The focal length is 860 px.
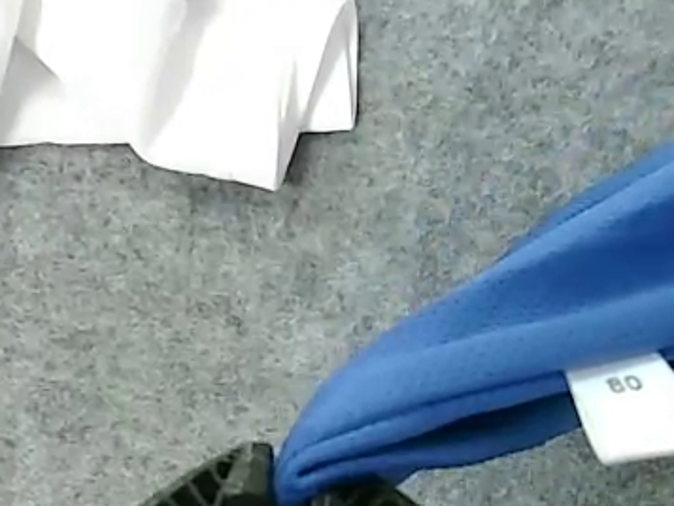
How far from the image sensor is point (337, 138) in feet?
0.65

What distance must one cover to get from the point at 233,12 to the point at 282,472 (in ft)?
0.36

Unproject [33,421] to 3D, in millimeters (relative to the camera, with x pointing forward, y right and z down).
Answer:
(207, -75, 41)

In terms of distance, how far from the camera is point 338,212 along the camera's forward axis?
7.80 inches

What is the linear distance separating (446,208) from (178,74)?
0.07 meters

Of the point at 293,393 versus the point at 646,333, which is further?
the point at 293,393

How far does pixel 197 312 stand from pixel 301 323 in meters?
0.03

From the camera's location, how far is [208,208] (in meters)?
0.20

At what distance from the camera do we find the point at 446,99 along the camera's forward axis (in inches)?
7.69

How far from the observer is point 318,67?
0.19 meters

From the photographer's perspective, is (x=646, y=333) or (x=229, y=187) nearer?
(x=646, y=333)

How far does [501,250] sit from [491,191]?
1.3cm

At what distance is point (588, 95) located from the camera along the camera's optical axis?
19.2 cm

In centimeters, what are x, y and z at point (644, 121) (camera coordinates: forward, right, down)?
(19.1, 6.6, -2.8)

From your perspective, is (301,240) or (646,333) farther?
(301,240)

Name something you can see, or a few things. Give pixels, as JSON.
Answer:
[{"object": "small white label", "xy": [637, 406]}]

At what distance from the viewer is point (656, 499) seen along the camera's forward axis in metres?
0.19

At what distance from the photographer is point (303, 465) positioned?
12.3cm
